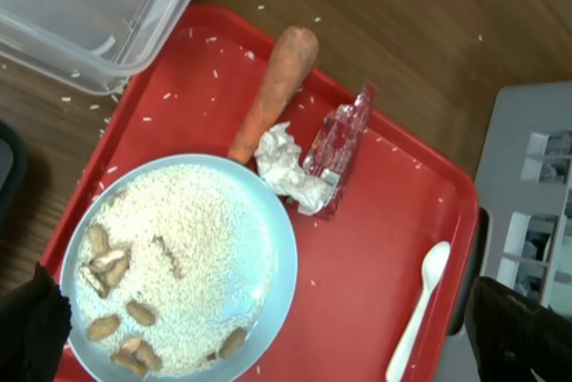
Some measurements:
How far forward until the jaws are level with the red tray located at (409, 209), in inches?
About 12 inches, forward only.
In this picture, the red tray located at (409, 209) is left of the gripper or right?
The answer is right.
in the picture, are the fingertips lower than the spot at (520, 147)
Yes.
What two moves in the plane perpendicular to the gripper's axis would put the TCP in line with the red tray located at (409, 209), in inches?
It's 6 inches right and 7 inches down.
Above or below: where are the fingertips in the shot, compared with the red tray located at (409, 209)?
In the shot, the fingertips are below the red tray located at (409, 209).
